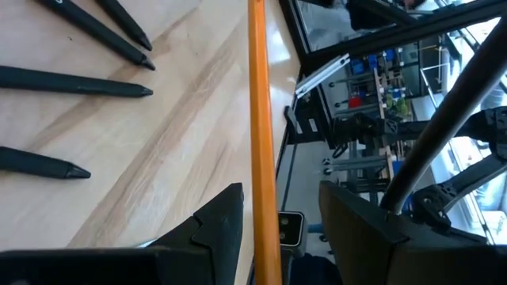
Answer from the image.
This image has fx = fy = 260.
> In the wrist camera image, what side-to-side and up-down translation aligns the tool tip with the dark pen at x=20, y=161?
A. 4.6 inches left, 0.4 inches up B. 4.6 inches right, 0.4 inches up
A. 4.6 inches left, 0.4 inches up
